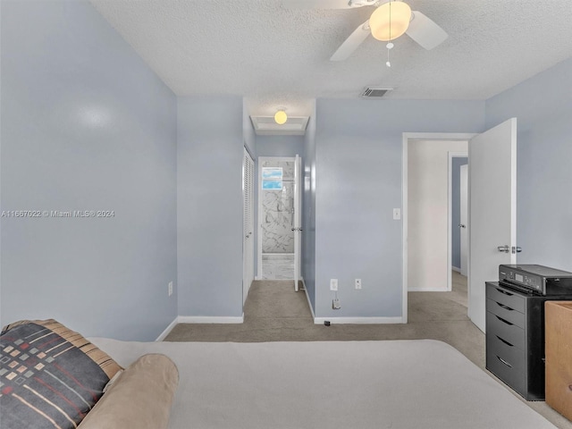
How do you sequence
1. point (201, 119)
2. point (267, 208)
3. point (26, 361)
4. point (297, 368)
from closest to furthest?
point (26, 361) → point (297, 368) → point (201, 119) → point (267, 208)

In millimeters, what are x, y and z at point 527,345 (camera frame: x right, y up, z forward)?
(1646, -892, 1905)

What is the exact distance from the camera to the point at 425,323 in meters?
3.17

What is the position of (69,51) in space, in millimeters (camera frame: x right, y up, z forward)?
(-1141, 859, 1474)

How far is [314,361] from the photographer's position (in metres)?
1.20

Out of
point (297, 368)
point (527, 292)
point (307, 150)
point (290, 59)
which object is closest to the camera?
point (297, 368)

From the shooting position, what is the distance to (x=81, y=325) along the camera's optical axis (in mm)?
1589

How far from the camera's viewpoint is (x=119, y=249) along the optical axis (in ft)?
6.42

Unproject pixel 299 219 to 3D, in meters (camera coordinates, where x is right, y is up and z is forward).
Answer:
(0.21, -0.08, 4.33)

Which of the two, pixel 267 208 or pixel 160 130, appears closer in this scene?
pixel 160 130

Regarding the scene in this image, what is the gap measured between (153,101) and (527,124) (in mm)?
3524

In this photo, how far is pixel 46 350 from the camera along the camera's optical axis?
768 millimetres

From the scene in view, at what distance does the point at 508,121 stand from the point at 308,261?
8.72 ft

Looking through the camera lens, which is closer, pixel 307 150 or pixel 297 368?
pixel 297 368

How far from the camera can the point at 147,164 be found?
2.39 metres

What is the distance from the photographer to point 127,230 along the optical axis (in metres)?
2.06

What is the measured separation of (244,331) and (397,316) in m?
1.72

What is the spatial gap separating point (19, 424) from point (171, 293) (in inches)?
98.1

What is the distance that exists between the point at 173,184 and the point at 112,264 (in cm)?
136

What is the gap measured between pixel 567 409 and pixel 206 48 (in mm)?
3450

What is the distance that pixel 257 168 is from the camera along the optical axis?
4789 mm

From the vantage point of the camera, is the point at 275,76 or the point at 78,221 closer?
the point at 78,221

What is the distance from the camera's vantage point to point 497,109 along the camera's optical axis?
9.99 feet
